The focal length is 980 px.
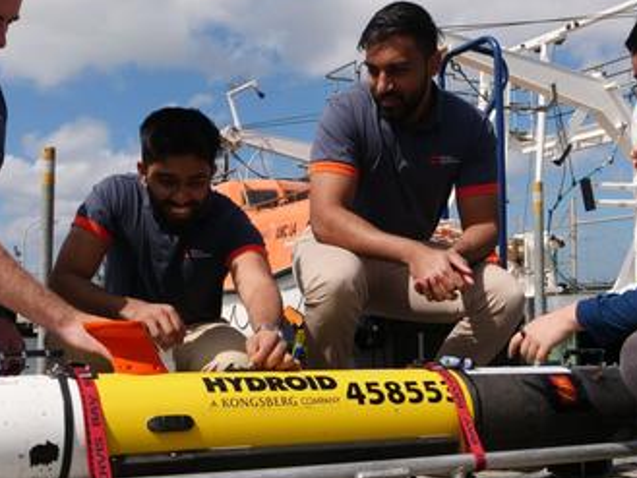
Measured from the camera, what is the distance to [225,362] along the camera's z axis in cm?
360

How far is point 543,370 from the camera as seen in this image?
3.57 meters

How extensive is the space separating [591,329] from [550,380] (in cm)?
52

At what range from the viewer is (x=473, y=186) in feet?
14.4

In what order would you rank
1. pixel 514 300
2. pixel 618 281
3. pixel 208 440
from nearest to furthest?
pixel 208 440, pixel 514 300, pixel 618 281

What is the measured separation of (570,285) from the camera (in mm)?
14809

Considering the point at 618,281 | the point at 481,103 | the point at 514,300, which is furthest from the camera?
the point at 618,281

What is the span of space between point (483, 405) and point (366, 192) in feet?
4.40

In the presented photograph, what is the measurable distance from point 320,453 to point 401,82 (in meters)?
1.76

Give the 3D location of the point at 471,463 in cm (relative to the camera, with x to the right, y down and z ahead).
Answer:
(47, 69, 305)

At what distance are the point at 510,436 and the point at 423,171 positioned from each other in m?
1.38

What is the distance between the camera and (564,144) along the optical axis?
12527 millimetres

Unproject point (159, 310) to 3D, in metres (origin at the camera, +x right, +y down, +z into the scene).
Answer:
(-0.53, 0.24, 3.29)

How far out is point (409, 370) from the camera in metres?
3.31

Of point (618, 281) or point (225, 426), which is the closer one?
point (225, 426)

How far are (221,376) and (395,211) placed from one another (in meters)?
1.62

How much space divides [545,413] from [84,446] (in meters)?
1.61

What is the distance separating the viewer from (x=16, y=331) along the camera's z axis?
370 centimetres

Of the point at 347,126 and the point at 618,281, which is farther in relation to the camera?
the point at 618,281

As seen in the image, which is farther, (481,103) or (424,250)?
(481,103)

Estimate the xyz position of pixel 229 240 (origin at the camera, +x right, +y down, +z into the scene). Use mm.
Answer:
(-361, 8, 3955)

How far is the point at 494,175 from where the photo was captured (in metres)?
4.44

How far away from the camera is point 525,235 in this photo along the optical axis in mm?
15789
